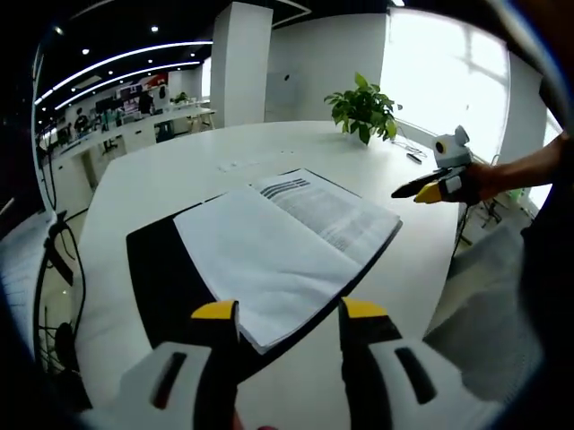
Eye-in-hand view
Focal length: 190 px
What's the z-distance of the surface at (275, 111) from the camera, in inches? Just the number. 129.9
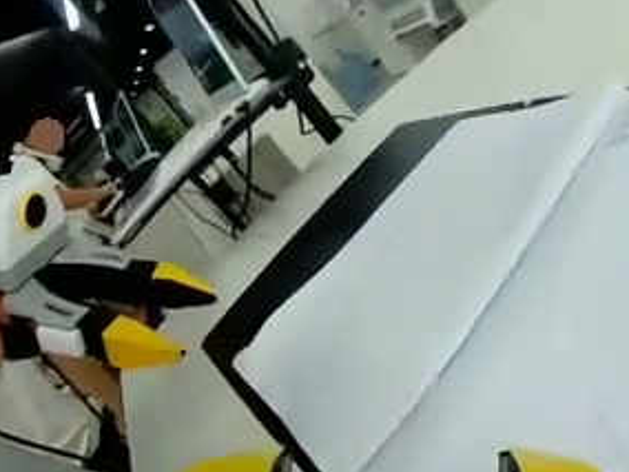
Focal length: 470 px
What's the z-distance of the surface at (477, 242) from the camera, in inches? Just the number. 10.1
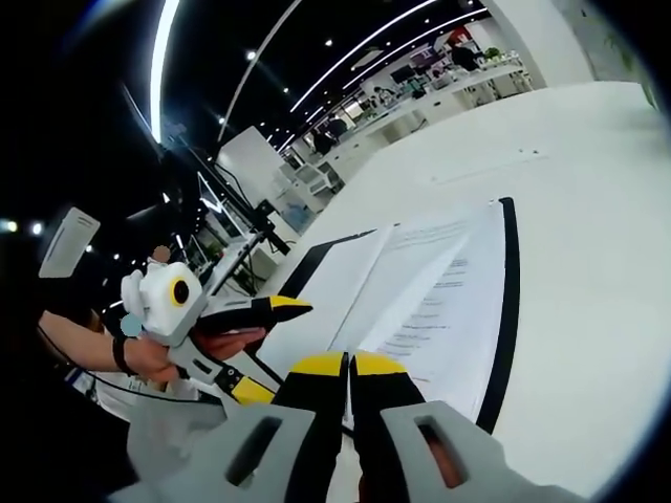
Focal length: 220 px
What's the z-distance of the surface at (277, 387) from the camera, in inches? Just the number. 10.7
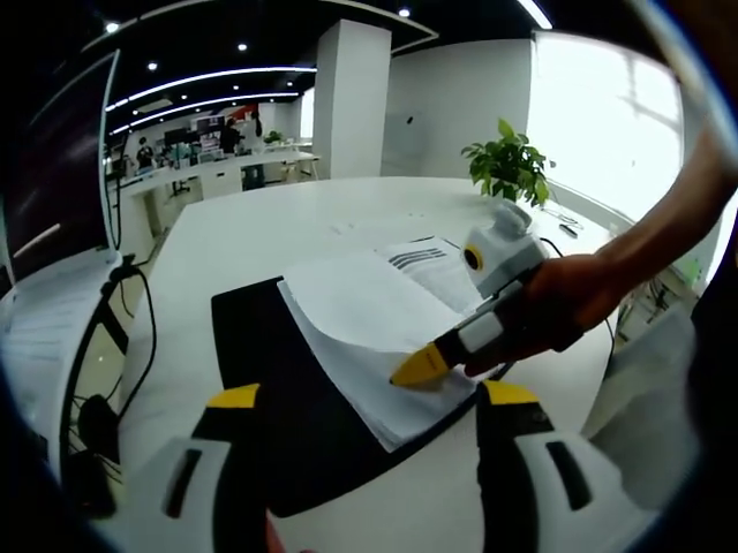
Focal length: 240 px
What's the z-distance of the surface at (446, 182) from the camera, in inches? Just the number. 50.2
